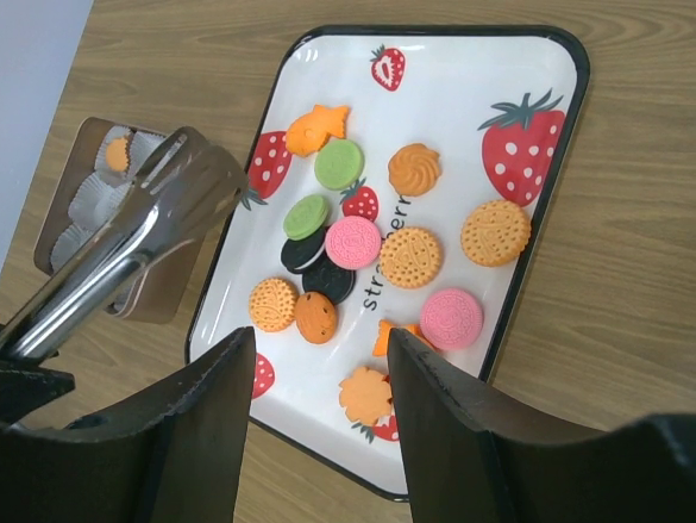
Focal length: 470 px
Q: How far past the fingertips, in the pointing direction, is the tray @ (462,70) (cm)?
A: Looks like 27.9 centimetres.
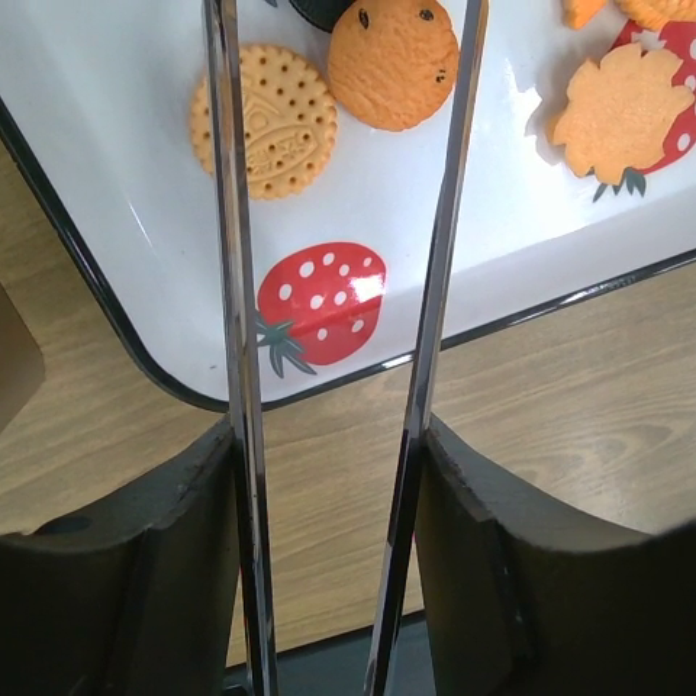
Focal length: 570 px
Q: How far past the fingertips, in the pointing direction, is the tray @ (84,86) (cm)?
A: Looks like 10.3 centimetres.
